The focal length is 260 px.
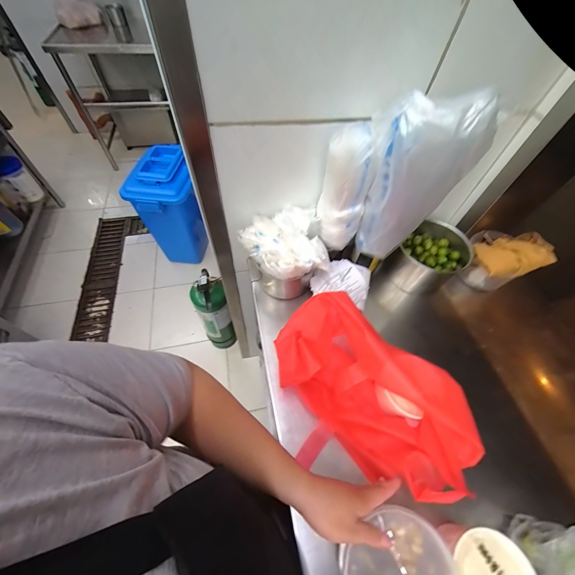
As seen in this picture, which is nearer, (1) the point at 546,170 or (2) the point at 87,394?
(2) the point at 87,394

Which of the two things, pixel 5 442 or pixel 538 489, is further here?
pixel 538 489

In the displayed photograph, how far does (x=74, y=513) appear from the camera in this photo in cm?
13.9

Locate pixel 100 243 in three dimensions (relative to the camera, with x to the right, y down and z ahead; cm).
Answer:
(-125.1, -29.3, 170.9)

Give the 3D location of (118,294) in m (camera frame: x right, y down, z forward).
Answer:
(-1.012, 0.042, 1.526)

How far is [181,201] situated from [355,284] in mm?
1006

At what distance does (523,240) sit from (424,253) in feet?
0.760

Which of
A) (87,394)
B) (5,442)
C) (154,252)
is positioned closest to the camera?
(5,442)

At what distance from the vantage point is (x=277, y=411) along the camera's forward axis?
50.4 centimetres

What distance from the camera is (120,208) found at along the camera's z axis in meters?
1.860

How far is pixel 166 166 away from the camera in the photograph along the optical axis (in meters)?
1.263

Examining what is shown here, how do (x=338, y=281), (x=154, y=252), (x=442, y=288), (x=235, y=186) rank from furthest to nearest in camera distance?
(x=154, y=252)
(x=442, y=288)
(x=338, y=281)
(x=235, y=186)

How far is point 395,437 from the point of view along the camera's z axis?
42.7 centimetres

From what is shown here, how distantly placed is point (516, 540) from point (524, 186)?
663mm

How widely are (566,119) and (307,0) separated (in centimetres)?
49.2

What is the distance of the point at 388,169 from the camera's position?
16.30 inches

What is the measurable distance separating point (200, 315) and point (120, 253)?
115.6 centimetres

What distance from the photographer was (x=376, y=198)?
1.557ft

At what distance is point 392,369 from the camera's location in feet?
1.422

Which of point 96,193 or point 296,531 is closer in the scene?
point 296,531

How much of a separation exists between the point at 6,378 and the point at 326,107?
0.579 meters

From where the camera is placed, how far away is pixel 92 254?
1658 millimetres

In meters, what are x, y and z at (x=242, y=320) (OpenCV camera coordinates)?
(-0.180, 0.131, 1.013)
